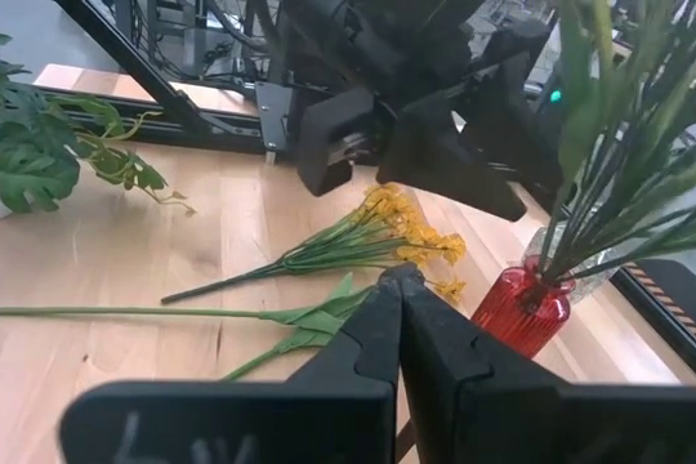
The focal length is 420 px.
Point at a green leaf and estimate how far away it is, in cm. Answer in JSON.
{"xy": [32, 188], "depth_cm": 28.9}
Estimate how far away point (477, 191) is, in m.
0.227
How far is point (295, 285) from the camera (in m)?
0.385
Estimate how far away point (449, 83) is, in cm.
25.1
